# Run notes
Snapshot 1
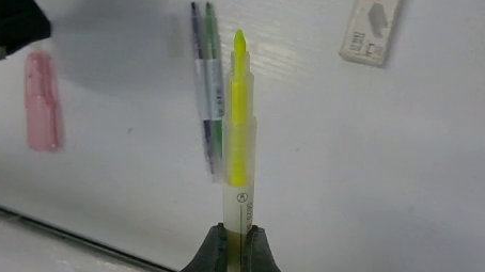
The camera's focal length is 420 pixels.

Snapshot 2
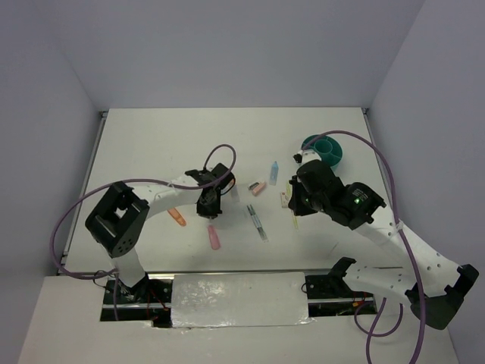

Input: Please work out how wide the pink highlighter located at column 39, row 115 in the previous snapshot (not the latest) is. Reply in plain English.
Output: Around 2.8 centimeters, I'd say.
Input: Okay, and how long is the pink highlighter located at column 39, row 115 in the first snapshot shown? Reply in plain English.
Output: Looks like 8.7 centimeters.
